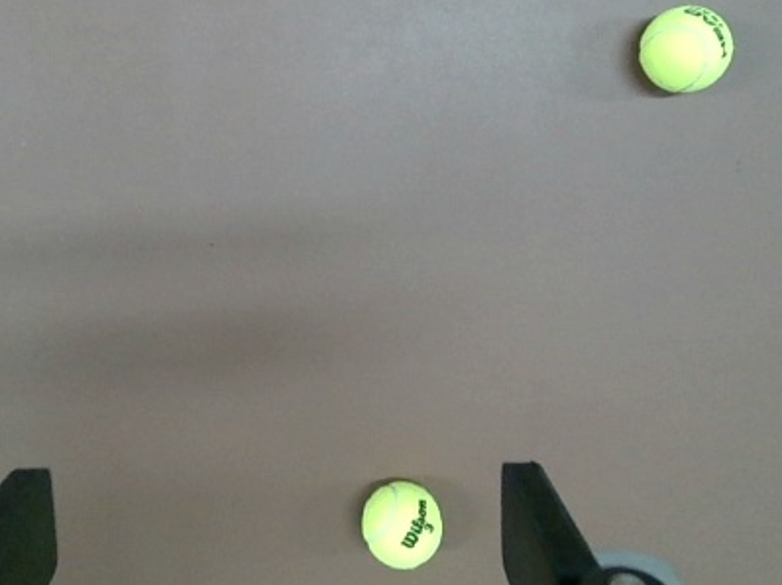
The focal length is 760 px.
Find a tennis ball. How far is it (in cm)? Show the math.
Position in the image: (688, 44)
Edges: (685, 6), (685, 91)
Size in the image = 91 - 6 = 85 px
Physical size ≈ 6.3 cm
Depth = focal length * physical size / size in the image = 760 * 6.3 / 85 = 56.3 cm
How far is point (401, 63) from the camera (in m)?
0.63
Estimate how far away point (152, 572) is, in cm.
69.2
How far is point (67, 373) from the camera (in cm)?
67.1
